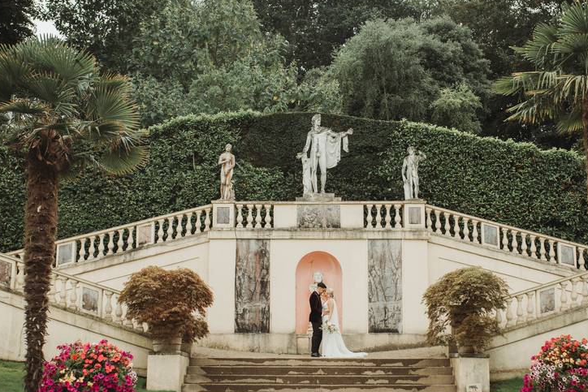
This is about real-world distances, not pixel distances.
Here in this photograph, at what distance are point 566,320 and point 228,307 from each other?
8.52 meters

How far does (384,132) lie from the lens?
2629cm

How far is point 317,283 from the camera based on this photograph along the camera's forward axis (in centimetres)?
1883

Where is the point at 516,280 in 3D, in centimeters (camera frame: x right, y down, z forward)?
(601, 229, 2105)

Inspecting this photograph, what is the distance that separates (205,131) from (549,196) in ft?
37.6

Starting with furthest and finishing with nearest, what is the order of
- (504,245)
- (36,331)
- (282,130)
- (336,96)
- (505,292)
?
(336,96) > (282,130) > (504,245) > (505,292) > (36,331)

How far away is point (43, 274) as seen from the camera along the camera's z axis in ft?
43.5

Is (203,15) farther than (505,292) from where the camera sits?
Yes

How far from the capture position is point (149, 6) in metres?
39.5

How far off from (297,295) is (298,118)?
24.0 ft

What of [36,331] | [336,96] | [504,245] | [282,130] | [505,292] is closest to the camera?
[36,331]

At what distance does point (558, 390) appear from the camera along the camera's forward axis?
35.0ft

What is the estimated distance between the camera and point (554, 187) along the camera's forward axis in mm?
25259

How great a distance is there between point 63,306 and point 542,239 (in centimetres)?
1252

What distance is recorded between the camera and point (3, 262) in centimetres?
1840

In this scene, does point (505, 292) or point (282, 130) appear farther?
point (282, 130)

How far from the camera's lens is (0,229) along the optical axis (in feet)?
81.4

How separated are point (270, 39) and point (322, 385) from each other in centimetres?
2971

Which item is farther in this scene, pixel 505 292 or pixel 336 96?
pixel 336 96

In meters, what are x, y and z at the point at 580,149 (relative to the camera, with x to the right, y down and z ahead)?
(11.43, -1.85, 31.10)

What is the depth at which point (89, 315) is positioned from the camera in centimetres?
1754

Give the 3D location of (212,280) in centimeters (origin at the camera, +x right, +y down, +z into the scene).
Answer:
(-218, 225, 2095)

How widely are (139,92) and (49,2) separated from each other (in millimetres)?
9847
